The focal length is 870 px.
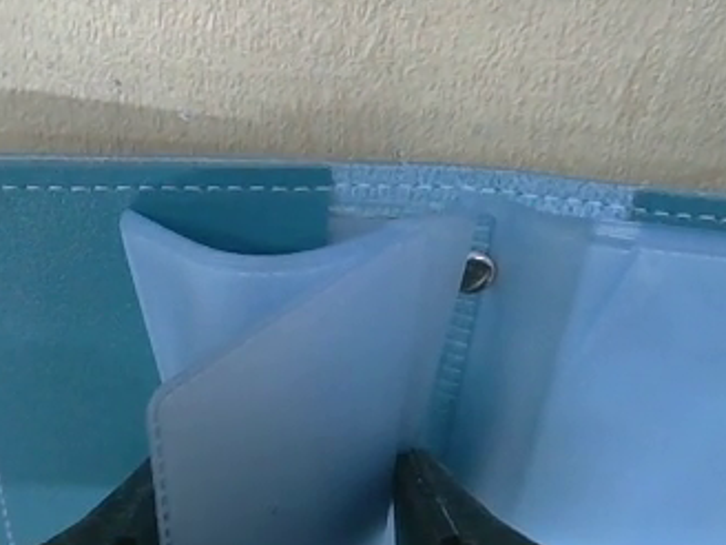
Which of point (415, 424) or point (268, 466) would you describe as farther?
point (415, 424)

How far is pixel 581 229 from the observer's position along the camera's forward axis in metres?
0.128

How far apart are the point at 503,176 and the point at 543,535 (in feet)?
0.220

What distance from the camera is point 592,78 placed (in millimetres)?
123

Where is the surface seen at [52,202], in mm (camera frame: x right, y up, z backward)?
(-45, 10, -126)

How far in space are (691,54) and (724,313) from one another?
1.48 inches

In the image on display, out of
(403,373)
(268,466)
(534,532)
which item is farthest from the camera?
(534,532)

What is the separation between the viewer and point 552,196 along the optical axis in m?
0.127

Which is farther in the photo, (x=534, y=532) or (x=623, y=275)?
(x=534, y=532)

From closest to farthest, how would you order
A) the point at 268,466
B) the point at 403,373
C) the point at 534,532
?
the point at 268,466 → the point at 403,373 → the point at 534,532

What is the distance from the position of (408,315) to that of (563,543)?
57mm

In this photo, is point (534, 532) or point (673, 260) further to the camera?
point (534, 532)

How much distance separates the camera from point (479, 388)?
142 millimetres

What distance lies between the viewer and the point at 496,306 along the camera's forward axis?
0.443ft

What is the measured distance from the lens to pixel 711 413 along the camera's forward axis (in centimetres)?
14.0

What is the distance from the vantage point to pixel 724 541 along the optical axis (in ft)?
0.504

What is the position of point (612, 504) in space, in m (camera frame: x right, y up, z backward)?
(0.043, -0.040, -0.150)

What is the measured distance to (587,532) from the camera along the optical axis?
0.503ft

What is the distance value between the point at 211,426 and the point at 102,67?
54 mm

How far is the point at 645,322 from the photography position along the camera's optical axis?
133 mm

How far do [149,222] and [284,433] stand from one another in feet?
0.124

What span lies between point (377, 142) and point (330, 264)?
1.9cm

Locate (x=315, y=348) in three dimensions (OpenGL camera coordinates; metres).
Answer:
(-0.006, -0.010, -0.114)
